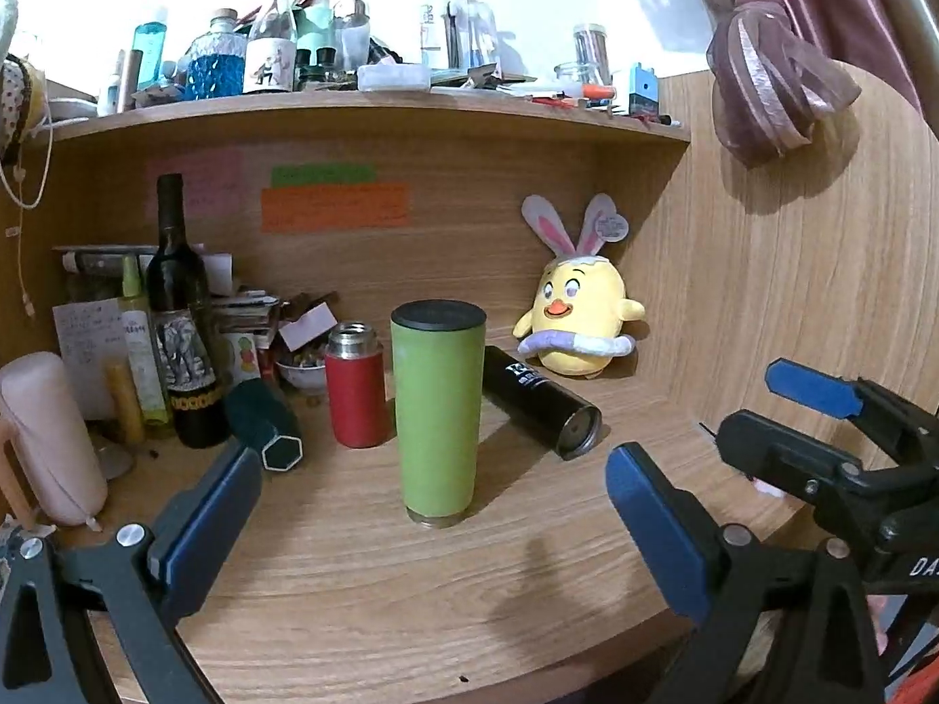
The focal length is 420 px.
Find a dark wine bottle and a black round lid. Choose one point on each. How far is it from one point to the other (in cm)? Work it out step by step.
Dark wine bottle: at (176, 270), depth ≈ 35.3 cm
Black round lid: at (421, 314), depth ≈ 27.9 cm
Offset across the image ≈ 25.1 cm
Depth offset = 35.3 − 27.9 = 7.4 cm
Distance = √(offset across the image² + depth offset²) = √(25.1² + 7.4²) = 26.2 cm
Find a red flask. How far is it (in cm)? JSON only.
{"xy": [353, 353], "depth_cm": 39.8}
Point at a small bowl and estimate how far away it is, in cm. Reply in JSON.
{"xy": [304, 377], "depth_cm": 50.9}
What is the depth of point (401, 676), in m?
0.186
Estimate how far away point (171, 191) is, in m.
0.336
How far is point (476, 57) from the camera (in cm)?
49.5
